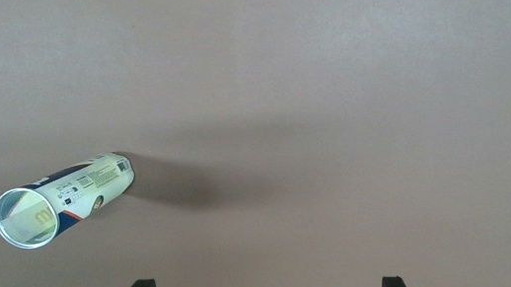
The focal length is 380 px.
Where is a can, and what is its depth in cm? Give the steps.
Location: (35, 212)
Endpoints: (54, 173), (74, 223)
Apparent span = sqrt((74 - 54)^2 + (223 - 173)^2) = 54 px
True span: about 7.2 cm
Distance from the camera = focal length * true span / apparent span = 380 * 7.2 / 54 = 50.7 cm
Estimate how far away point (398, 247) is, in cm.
64.1
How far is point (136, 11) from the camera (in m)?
0.589
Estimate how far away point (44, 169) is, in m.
0.650
